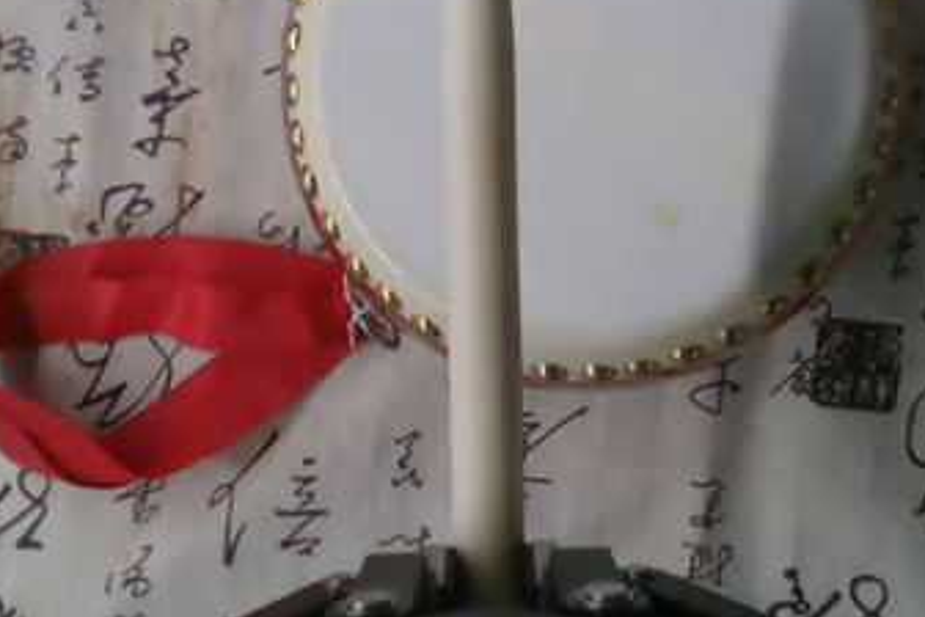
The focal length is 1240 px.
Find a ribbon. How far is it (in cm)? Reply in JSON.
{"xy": [246, 301], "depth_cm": 42.6}
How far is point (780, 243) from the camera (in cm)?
31.8
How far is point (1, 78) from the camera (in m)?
0.46
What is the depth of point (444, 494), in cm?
44.3
